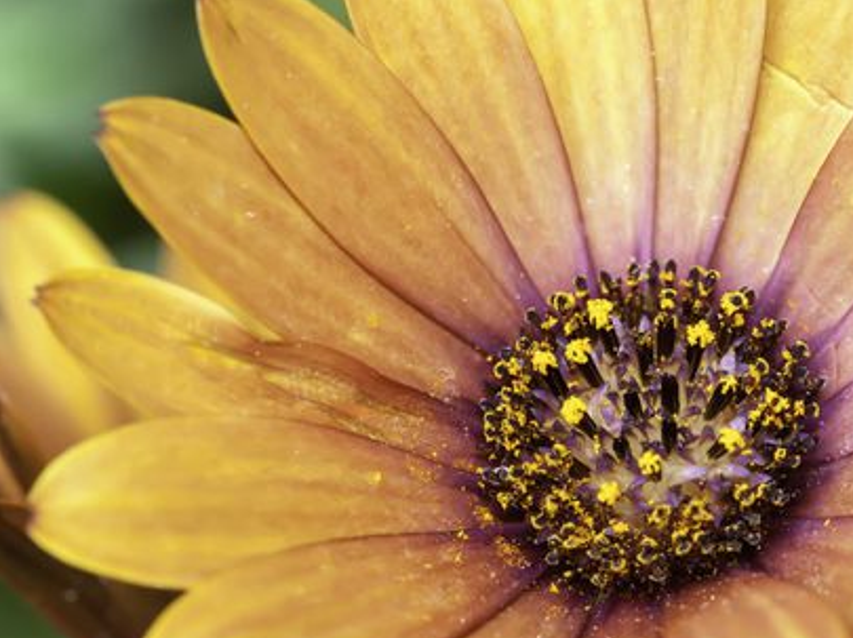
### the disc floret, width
To grasp the disc floret, the gripper must open about 1.5 centimetres.

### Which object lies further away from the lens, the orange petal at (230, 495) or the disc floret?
Depth comparison of the orange petal at (230, 495) and the disc floret: the farther is the disc floret.

